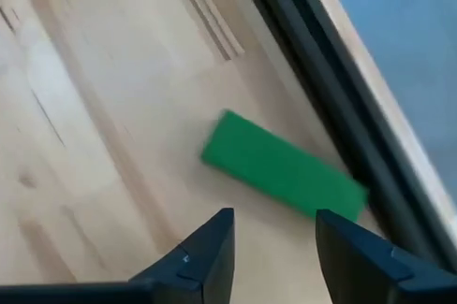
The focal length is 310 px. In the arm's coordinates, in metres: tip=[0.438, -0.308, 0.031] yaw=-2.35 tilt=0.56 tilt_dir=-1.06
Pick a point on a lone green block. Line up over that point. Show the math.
Lone green block: at (283, 176)
Where the gripper would land: (264, 220)
Gap right in the image ~ 0.005 m
Gap up in the image ~ 0.019 m
Image right, in the arm's axes = (cos(yaw), sin(yaw)) = (cos(-2.35), sin(-2.35)) = (-0.703, -0.711)
Image up, in the arm's axes = (-sin(yaw), cos(yaw)) = (0.711, -0.703)
Move = gap right * image right + gap up * image up = 0.005 * (-0.703, -0.711) + 0.019 * (0.711, -0.703) = (0.010, -0.017) m
New position = tip + move = (0.438, -0.308) + (0.010, -0.017) = (0.448, -0.325) m
Length of the move = sqrt(0.010**2 + (-0.017)**2) = 0.01972 m
Lined up before the move (within 0.02 m)? 0.01972 < 0.02, so yes
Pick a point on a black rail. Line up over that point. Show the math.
Black rail: at (351, 140)
Where the gripper would land: (264, 220)
Gap right in the image ~ 0.041 m
Gap up in the image ~ 0.037 m
Image right, in the arm's axes = (cos(yaw), sin(yaw)) = (cos(-2.35), sin(-2.35)) = (-0.703, -0.711)
Image up, in the arm's axes = (-sin(yaw), cos(yaw)) = (0.711, -0.703)
Move = gap right * image right + gap up * image up = 0.041 * (-0.703, -0.711) + 0.037 * (0.711, -0.703) = (-0.003, -0.055) m
New position = tip + move = (0.438, -0.308) + (-0.003, -0.055) = (0.435, -0.363) m
Length of the move = sqrt((-0.003)**2 + (-0.055)**2) = 0.055 m
Lined up before the move (within 0.02 m)? 0.055 >= 0.02, so no
